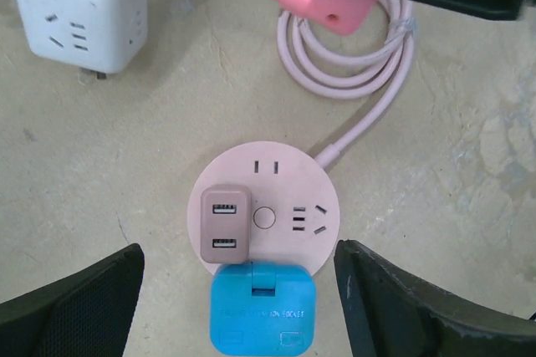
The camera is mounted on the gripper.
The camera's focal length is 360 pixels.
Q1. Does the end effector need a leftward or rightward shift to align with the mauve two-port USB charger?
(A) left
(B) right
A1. (A)

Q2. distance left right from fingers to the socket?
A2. right: 0.009 metres

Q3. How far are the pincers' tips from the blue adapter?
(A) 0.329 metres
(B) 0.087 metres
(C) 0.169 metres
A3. (B)

